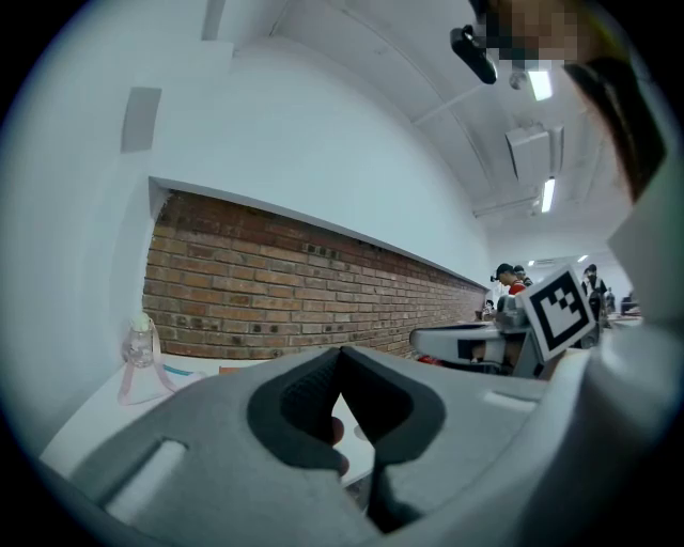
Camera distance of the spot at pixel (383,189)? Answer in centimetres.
About 98.4 centimetres.
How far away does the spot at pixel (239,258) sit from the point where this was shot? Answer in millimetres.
635 millimetres or so.
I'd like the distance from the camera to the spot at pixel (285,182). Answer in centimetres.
I'd estimate 61.9 centimetres.
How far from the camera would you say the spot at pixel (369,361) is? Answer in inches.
About 3.3 inches from the camera.
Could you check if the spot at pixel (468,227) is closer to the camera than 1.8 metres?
No.
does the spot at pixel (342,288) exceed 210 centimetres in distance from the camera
No.
